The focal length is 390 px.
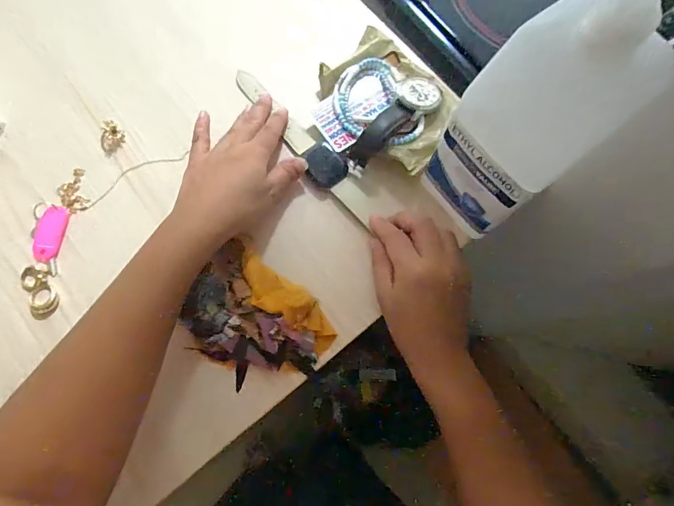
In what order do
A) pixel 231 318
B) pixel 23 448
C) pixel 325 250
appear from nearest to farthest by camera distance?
pixel 23 448, pixel 231 318, pixel 325 250

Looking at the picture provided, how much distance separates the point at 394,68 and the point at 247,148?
17.5 cm

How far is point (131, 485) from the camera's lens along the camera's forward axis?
0.313 metres

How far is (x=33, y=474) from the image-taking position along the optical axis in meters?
0.226

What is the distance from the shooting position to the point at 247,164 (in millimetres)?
325

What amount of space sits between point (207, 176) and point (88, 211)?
0.463ft

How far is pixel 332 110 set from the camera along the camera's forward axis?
385 millimetres

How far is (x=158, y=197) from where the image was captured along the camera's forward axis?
37.4 centimetres

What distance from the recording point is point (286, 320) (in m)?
0.324

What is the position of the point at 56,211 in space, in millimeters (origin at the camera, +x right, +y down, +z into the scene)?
(-256, -38, 360)

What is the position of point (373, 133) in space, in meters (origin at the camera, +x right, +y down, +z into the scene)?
(0.034, -0.110, 0.362)

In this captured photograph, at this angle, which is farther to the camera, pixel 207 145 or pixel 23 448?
pixel 207 145

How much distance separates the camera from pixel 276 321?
12.73 inches

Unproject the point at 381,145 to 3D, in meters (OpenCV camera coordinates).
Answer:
(0.041, -0.098, 0.363)

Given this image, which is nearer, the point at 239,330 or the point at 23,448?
the point at 23,448

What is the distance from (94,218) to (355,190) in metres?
0.244

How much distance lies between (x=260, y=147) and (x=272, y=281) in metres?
0.117

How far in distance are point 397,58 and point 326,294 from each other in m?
0.249

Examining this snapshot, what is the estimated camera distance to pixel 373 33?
404mm

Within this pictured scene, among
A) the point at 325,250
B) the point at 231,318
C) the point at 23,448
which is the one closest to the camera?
the point at 23,448

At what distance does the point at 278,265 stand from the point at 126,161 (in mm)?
182

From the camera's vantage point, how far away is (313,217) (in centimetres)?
37.1

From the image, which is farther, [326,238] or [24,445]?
[326,238]
